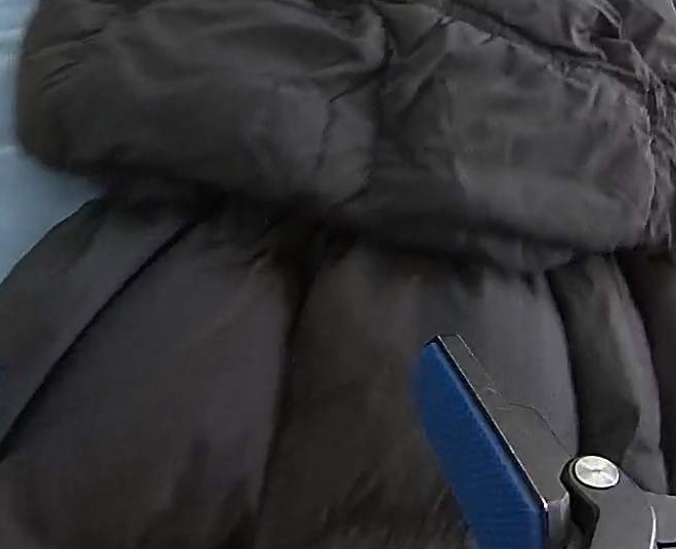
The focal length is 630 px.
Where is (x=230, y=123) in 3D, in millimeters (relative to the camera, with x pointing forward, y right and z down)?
(228, -39, -56)

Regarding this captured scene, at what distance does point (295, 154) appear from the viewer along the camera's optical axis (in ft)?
0.764

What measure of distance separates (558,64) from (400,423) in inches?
6.59

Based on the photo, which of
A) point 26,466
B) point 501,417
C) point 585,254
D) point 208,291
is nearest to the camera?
point 501,417

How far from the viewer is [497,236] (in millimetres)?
233

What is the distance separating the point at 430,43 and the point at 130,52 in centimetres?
12.2

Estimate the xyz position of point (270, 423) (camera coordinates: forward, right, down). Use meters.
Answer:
(0.211, -0.021, 0.051)

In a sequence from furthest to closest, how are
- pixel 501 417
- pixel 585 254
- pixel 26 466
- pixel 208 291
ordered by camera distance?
1. pixel 585 254
2. pixel 208 291
3. pixel 26 466
4. pixel 501 417

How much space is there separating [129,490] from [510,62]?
0.215 meters

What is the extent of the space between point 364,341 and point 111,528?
10.7 centimetres

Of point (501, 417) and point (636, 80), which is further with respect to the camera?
point (636, 80)

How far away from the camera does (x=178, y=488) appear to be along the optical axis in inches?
7.71

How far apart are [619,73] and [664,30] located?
0.083 meters

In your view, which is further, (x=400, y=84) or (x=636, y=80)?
(x=636, y=80)

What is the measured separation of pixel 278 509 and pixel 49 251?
0.133 metres

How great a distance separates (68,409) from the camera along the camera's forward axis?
0.648 feet

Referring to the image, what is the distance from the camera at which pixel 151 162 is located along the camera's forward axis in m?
0.235

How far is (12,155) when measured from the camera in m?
0.274

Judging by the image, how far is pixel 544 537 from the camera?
0.073 meters

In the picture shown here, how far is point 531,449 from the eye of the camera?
8.6 cm

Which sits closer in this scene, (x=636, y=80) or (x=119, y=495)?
(x=119, y=495)

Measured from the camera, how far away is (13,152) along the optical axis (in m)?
0.276

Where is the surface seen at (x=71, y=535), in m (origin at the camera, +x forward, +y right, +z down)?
(0.183, -0.082, 0.090)
